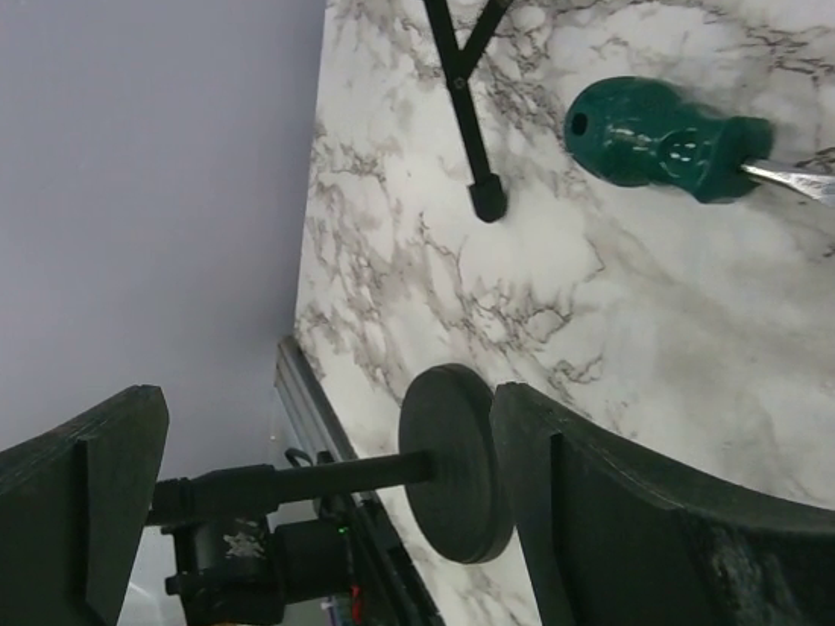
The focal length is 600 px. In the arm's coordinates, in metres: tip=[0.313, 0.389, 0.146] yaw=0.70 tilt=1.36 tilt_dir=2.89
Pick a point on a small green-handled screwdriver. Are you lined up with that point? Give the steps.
Small green-handled screwdriver: at (633, 128)
Spot straight below the gripper: (703, 380)
Offset right in the image ≈ 0.007 m (measured in the arm's xy plane; from this camera angle, the point appears left of the landing spot)
Offset up in the image ≈ 0.078 m
Image right, in the arm's axes = (cos(yaw), sin(yaw)) = (cos(0.70), sin(0.70)) = (0.765, 0.644)
Image up, in the arm's axes = (-sin(yaw), cos(yaw)) = (-0.644, 0.765)
Move = offset right * image right + offset up * image up = 0.007 * (0.765, 0.644) + 0.078 * (-0.644, 0.765) = (-0.045, 0.064) m
Target = tip + move = (0.313, 0.389) + (-0.045, 0.064) = (0.268, 0.453) m
Length of the move = sqrt((-0.045)^2 + 0.064^2) = 0.078 m
Lined up (within 0.02 m)? 0.078 >= 0.02, so no
